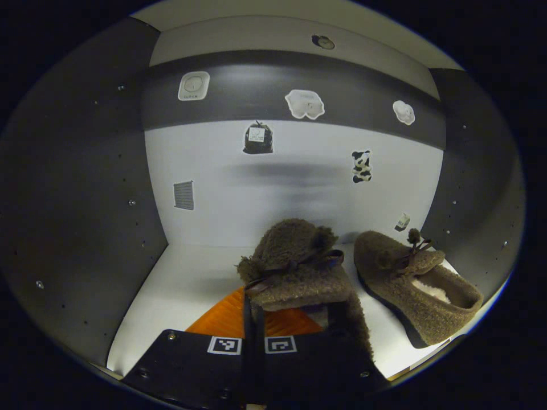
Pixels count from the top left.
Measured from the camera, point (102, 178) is 0.12 m away.
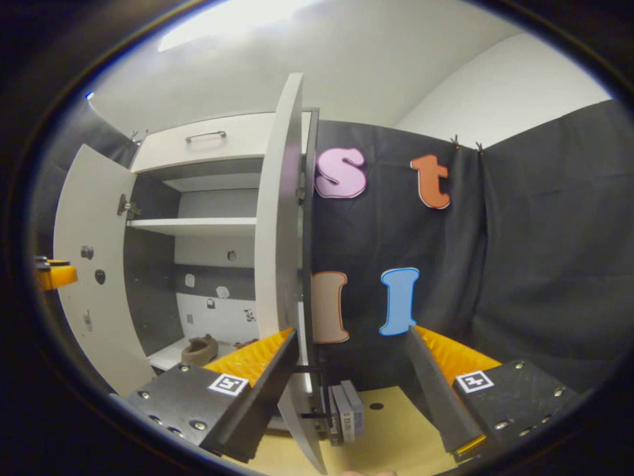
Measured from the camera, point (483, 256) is 0.63 m away.
